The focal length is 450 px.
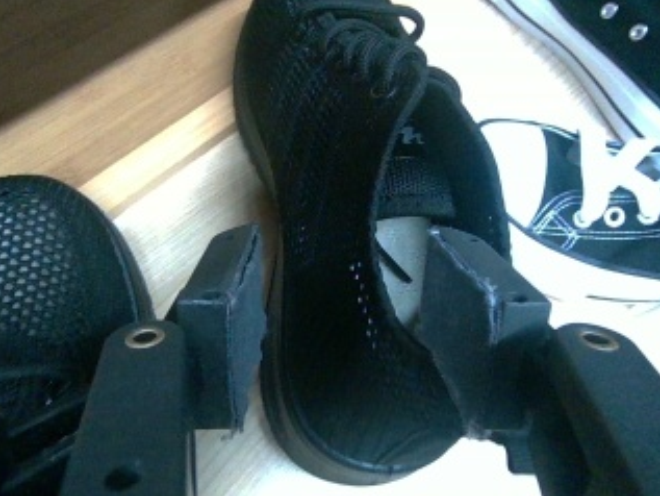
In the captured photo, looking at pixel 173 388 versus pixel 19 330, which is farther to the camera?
pixel 19 330

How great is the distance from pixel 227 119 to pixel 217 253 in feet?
0.578

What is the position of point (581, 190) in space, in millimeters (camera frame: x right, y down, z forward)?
(122, -28, 226)

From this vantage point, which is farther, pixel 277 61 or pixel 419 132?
pixel 277 61

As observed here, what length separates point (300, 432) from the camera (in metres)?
0.168

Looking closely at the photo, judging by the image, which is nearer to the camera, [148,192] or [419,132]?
[419,132]

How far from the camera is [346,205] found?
0.485ft

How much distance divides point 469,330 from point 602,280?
0.185 metres

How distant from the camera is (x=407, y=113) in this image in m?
0.136

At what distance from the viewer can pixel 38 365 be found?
12.8 cm

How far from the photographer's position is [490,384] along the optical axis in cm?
7.9

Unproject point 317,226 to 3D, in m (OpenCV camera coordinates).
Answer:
(-0.005, -0.008, 0.160)

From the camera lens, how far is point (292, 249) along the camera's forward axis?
0.574ft

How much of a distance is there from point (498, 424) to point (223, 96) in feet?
0.746

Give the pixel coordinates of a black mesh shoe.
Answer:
[330, 155]

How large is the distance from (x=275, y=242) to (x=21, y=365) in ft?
0.428

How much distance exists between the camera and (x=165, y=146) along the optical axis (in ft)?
0.777

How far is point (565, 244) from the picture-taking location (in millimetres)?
227
